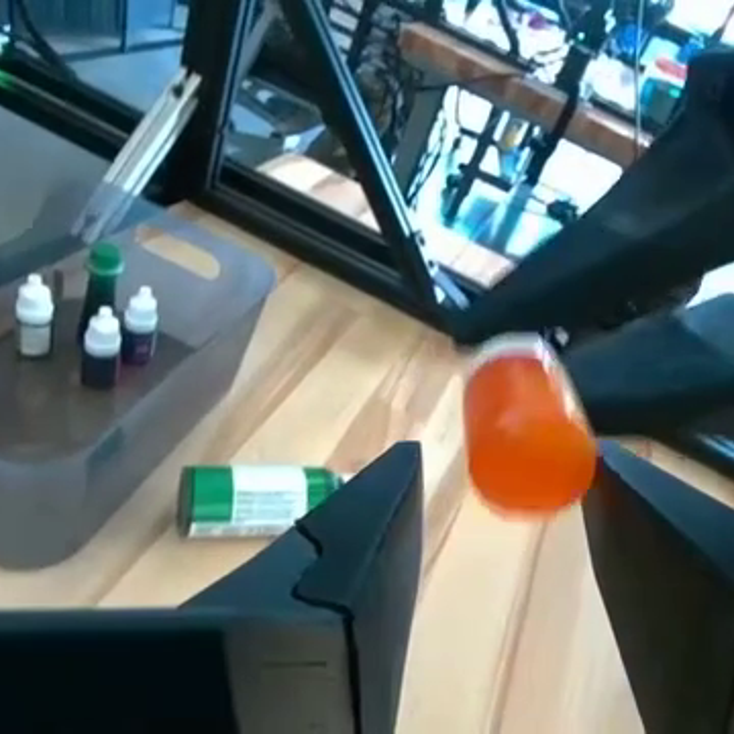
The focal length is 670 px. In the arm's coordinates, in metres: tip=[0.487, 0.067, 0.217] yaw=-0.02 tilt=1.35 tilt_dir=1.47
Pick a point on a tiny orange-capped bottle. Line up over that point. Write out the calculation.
Tiny orange-capped bottle: at (531, 445)
Going straight down, the gripper lands at: (516, 472)
Gap right in the picture ≈ -0.004 m
Gap up in the picture ≈ -0.010 m, after correcting for the viewing angle (in raw pixels, the point is above the landing spot)
Picture right, in the arm's axes = (cos(yaw), sin(yaw)) = (cos(-0.02), sin(-0.02)) = (1.000, -0.020)
Picture up, in the arm's axes = (-sin(yaw), cos(yaw)) = (0.020, 1.000)
Move = gap right × picture right + gap up × picture up = -0.004 × (1.000, -0.020) + (-0.010) × (0.020, 1.000) = (-0.004, -0.010) m
Goal = tip + move = (0.487, 0.067) + (-0.004, -0.010) = (0.483, 0.057) m
Length of the move = √((-0.004)² + (-0.010)²) = 0.011 m
Already lined up (within 0.02 m)? 0.011 < 0.02, so yes
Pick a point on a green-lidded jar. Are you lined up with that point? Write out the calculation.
Green-lidded jar: at (241, 500)
Going straight down, the gripper lands at: (516, 472)
Gap right in the picture ≈ -0.054 m
Gap up in the picture ≈ 0.149 m, after correcting for the viewing angle (in raw pixels, the point is below the landing spot)
Picture right, in the arm's axes = (cos(yaw), sin(yaw)) = (cos(-0.02), sin(-0.02)) = (1.000, -0.020)
Picture up, in the arm's axes = (-sin(yaw), cos(yaw)) = (0.020, 1.000)
Move = gap right × picture right + gap up × picture up = -0.054 × (1.000, -0.020) + 0.149 × (0.020, 1.000) = (-0.051, 0.150) m
Goal = tip + move = (0.487, 0.067) + (-0.051, 0.150) = (0.436, 0.217) m
Length of the move = √((-0.051)² + 0.150²) = 0.158 m
Lined up (within 0.02 m)? 0.158 ≥ 0.02, so no
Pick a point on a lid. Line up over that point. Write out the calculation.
Lid: at (105, 264)
Going straight down, the gripper lands at: (516, 472)
Gap right in the picture ≈ -0.168 m
Gap up in the picture ≈ 0.264 m
Picture right, in the arm's axes = (cos(yaw), sin(yaw)) = (cos(-0.02), sin(-0.02)) = (1.000, -0.020)
Picture up, in the arm's axes = (-sin(yaw), cos(yaw)) = (0.020, 1.000)
Move = gap right × picture right + gap up × picture up = -0.168 × (1.000, -0.020) + 0.264 × (0.020, 1.000) = (-0.163, 0.267) m
Goal = tip + move = (0.487, 0.067) + (-0.163, 0.267) = (0.324, 0.334) m
Length of the move = √((-0.163)² + 0.267²) = 0.313 m
Already lined up (within 0.02 m)? 0.313 ≥ 0.02, so no
